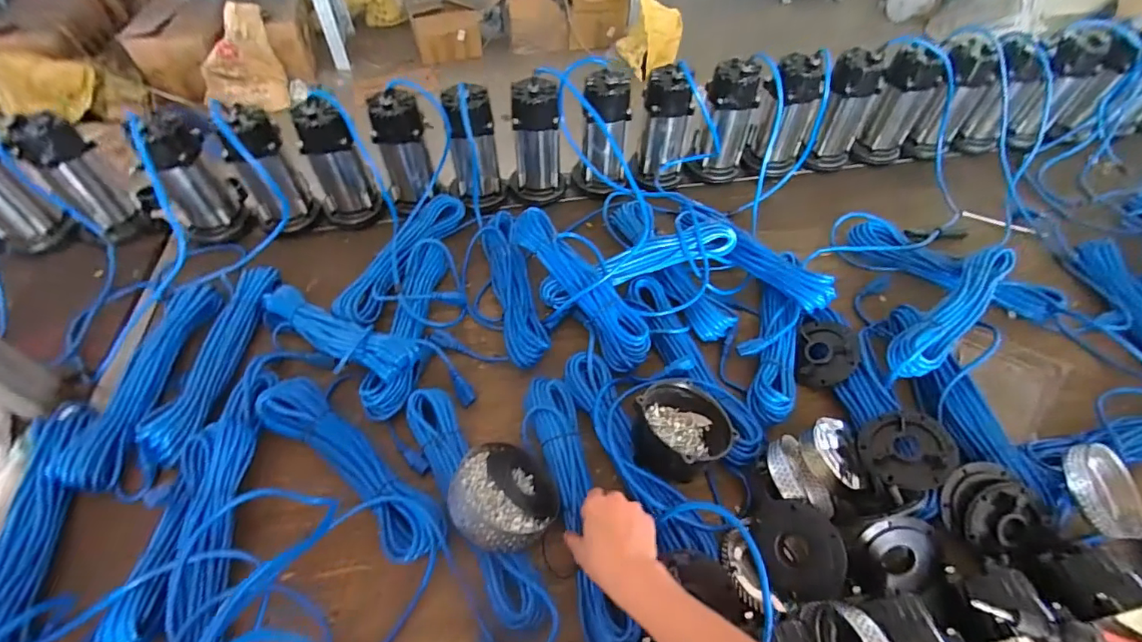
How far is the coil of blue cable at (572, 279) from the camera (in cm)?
83.9
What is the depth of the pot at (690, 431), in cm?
68.8
